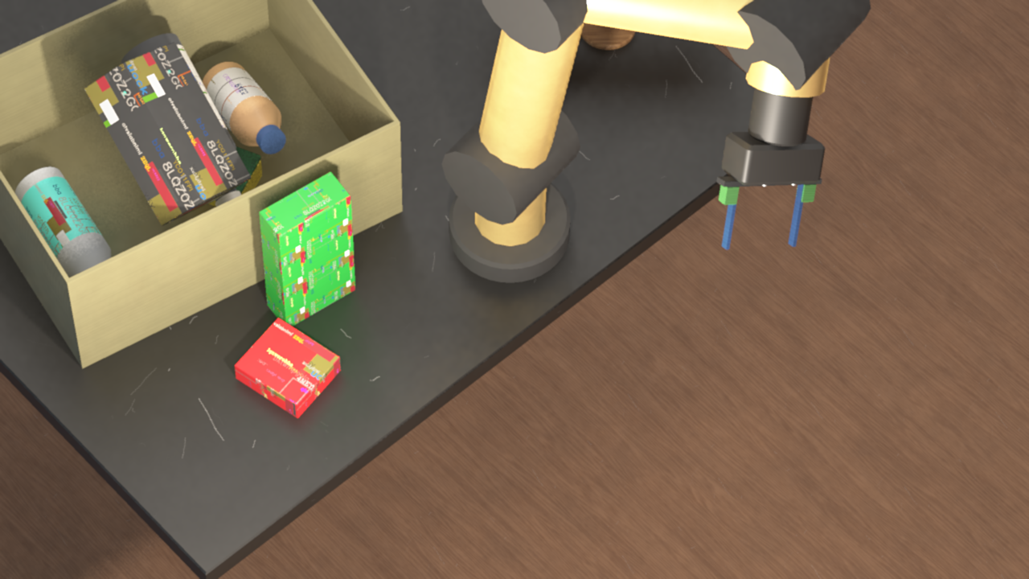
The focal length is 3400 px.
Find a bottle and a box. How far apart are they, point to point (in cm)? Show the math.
Bottle: at (244, 107), depth ≈ 375.2 cm
Box: at (167, 133), depth ≈ 359.2 cm
Offset in the image plane ≈ 7.8 cm
Depth offset = 375.2 - 359.2 = 16.0 cm
Total distance = √(offset in the image plane² + depth offset²) = √(7.8² + 16.0²) = 17.8 cm
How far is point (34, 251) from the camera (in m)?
3.611
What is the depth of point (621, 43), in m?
3.910
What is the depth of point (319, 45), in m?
3.769
